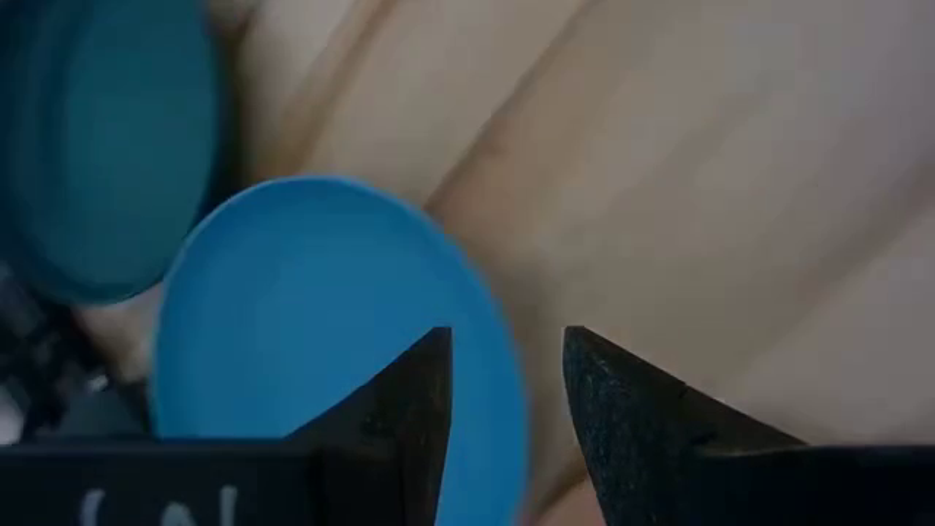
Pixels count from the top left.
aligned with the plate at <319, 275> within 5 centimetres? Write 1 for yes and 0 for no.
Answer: 0
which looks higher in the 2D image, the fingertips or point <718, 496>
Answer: the fingertips
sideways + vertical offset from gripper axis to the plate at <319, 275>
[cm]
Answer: 8.1 centimetres left; 2.3 centimetres down
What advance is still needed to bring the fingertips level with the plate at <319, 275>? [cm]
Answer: approximately 10.8 centimetres
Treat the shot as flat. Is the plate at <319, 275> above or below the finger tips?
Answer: above
